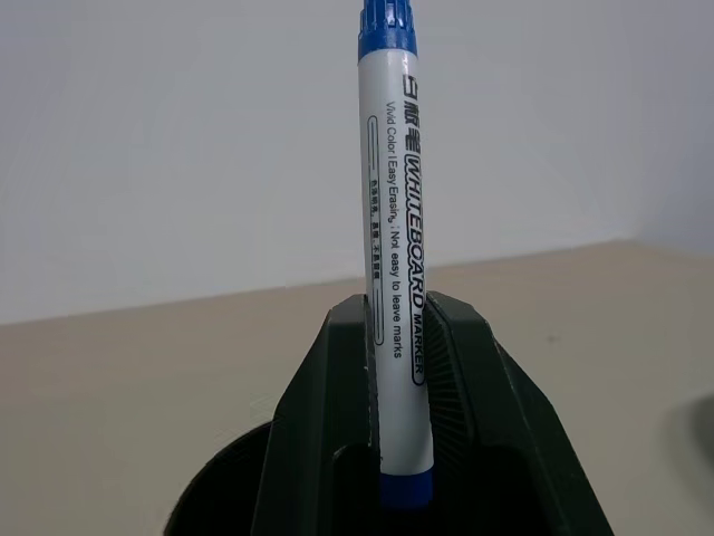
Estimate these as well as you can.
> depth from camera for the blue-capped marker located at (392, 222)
about 0.092 m
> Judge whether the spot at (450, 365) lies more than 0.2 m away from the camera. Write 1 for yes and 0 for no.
0
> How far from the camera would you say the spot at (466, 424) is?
about 0.060 m
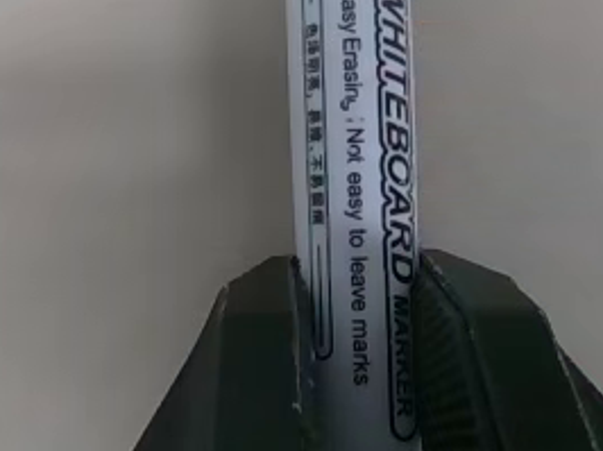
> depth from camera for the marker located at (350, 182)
about 0.092 m
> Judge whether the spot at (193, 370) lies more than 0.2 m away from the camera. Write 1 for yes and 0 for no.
0
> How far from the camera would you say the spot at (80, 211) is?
about 0.109 m
